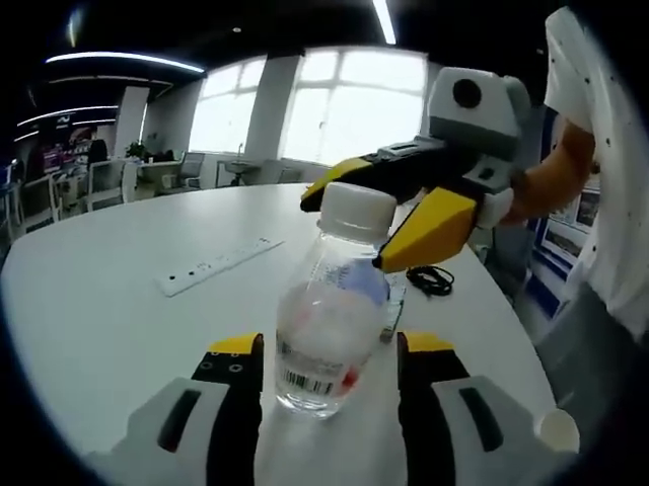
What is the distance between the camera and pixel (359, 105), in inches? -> 87.6
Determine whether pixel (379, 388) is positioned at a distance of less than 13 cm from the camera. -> No.
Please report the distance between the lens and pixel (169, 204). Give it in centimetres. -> 56.4
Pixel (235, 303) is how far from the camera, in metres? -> 0.248
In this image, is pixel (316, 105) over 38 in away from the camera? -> Yes.
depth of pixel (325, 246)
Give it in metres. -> 0.086
